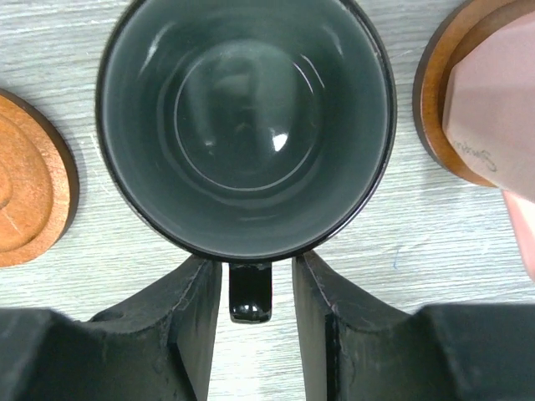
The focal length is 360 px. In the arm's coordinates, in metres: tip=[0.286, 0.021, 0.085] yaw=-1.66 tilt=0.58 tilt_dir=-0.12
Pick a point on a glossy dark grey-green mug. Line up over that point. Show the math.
Glossy dark grey-green mug: pixel (246, 104)
Going straight down, the gripper lands at: (255, 248)
Offset right in the picture ≈ -0.003 m
Offset up in the picture ≈ 0.057 m
Picture right, in the arm's axes = (cos(yaw), sin(yaw)) = (cos(-1.66), sin(-1.66)) = (-0.089, -0.996)
Picture up, in the arm's axes = (-sin(yaw), cos(yaw)) = (0.996, -0.089)
Move = offset right × picture right + offset up × picture up = -0.003 × (-0.089, -0.996) + 0.057 × (0.996, -0.089) = (0.057, -0.002) m
Goal = tip + move = (0.286, 0.021) + (0.057, -0.002) = (0.343, 0.019) m
Distance to move = √(0.057² + (-0.002)²) = 0.057 m
Lined up before the move (within 0.02 m)? 0.057 ≥ 0.02, so no
